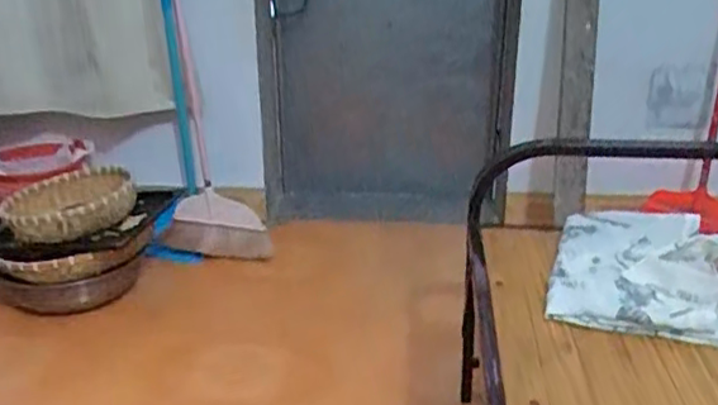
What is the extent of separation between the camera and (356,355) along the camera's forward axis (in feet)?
5.530

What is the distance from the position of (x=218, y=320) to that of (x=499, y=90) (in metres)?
1.297

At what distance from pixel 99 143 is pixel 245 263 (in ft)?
2.363

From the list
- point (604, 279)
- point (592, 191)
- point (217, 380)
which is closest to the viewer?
point (604, 279)

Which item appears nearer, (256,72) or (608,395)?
(608,395)

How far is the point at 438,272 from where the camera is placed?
1.810 m

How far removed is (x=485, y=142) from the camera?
2700 millimetres

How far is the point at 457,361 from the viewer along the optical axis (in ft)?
4.986

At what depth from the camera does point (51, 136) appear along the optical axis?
2375mm

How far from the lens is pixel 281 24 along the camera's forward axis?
2.209m

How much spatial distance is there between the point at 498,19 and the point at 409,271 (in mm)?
860

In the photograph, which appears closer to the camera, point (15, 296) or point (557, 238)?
point (557, 238)

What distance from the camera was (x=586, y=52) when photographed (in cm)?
181.2

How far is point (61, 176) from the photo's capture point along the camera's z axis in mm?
2119

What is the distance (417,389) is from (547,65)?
0.909 meters

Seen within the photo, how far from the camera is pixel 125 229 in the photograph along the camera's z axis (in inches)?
71.10

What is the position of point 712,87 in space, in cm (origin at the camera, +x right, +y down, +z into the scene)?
(93.1, -30.2, 192.7)

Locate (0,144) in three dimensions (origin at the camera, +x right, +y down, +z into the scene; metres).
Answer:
(-1.164, -0.187, 2.403)

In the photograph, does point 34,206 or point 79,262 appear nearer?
point 79,262

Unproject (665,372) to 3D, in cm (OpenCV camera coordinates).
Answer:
(38.4, 21.3, 91.5)

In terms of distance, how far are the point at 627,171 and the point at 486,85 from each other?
704 mm

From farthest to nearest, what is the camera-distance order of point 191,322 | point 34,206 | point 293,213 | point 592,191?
1. point 293,213
2. point 34,206
3. point 592,191
4. point 191,322

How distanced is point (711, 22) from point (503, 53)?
2.222 ft
